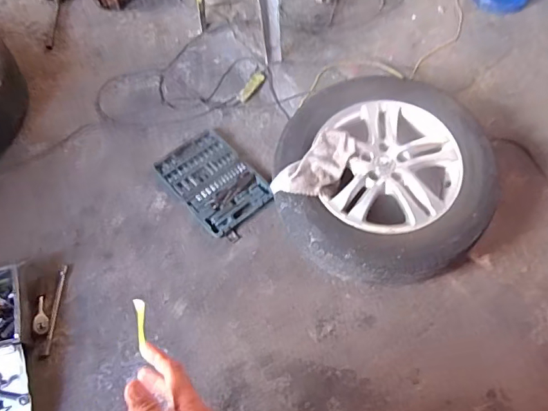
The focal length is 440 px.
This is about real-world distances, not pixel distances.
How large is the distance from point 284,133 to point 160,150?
51.8 cm

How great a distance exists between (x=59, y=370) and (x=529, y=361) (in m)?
1.408

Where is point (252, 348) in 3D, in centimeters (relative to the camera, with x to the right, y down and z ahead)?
(-6.8, 43.9, 134.0)

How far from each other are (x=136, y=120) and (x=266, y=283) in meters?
0.854

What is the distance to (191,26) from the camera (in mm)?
1959

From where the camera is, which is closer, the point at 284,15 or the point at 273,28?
the point at 273,28

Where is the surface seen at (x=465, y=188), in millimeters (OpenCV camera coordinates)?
(579, -51, 1329)

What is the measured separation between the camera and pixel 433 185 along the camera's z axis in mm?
1350

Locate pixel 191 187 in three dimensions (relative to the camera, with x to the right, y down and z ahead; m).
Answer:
(-0.299, -0.064, 1.573)

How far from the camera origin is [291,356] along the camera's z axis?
1333 millimetres

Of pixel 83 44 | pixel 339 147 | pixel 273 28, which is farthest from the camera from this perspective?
pixel 83 44

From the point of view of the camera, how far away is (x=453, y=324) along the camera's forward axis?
1.404m

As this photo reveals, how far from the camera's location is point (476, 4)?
6.744ft

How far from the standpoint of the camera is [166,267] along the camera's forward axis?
1.451 meters

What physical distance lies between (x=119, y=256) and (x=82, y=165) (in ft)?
1.378

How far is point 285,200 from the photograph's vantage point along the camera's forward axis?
1359 millimetres

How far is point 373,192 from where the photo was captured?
4.444ft

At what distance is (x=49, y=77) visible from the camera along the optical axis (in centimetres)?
180.5

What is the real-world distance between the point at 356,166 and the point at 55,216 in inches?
41.53

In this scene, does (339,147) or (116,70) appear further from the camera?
(116,70)

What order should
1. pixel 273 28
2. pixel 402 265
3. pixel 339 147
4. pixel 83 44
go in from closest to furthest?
pixel 402 265 → pixel 339 147 → pixel 273 28 → pixel 83 44

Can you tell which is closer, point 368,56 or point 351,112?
point 351,112

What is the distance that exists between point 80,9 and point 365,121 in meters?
1.476
